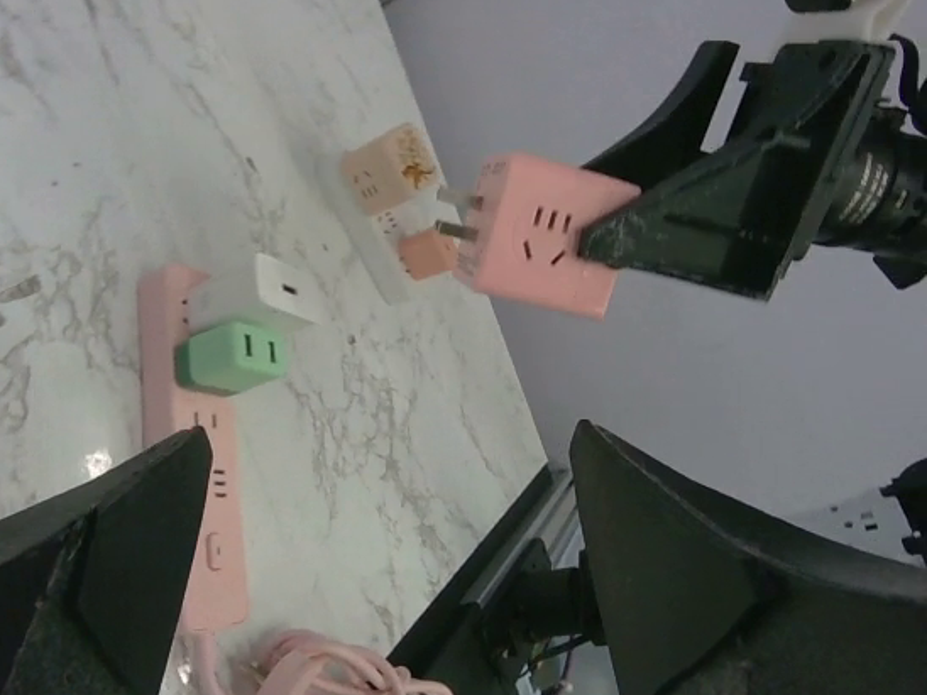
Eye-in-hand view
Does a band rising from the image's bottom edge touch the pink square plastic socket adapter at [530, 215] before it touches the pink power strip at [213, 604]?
No.

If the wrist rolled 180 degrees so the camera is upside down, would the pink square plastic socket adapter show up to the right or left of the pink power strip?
Left.

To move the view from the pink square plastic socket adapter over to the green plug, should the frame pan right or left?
Left.

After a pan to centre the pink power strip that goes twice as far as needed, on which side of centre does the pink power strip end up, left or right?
Right.

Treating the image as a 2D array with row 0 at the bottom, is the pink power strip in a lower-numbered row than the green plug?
Yes.

